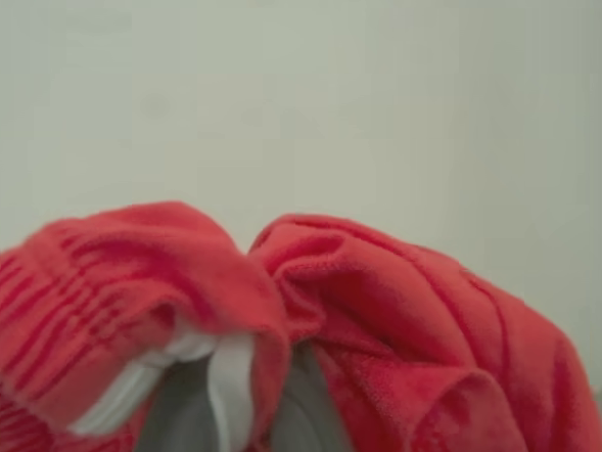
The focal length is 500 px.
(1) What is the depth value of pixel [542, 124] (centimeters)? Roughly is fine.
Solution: 76
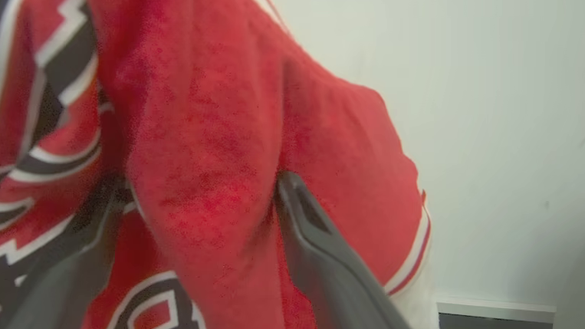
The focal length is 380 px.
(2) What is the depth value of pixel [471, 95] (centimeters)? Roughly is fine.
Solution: 55
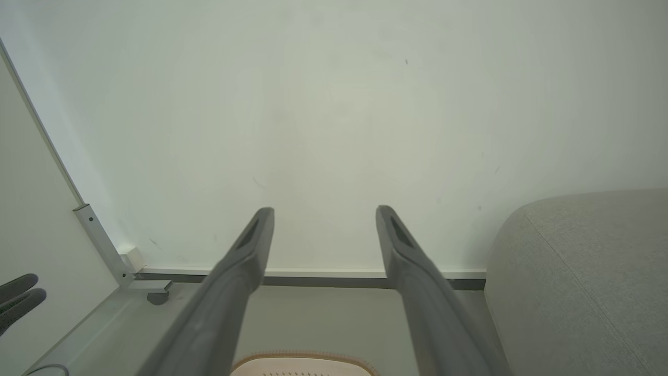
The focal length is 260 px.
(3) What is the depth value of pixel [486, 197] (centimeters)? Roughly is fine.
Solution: 58
